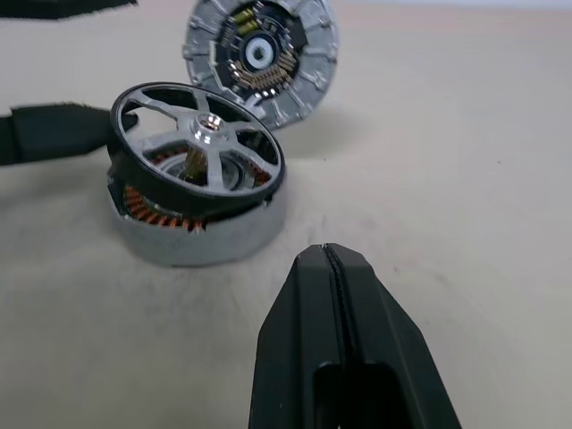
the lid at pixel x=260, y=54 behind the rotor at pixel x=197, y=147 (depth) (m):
0.041
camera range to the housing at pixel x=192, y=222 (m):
0.154
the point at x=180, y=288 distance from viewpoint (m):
0.160
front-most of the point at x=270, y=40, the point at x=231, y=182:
point at x=231, y=182
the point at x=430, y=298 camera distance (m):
0.155
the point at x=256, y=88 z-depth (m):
0.202
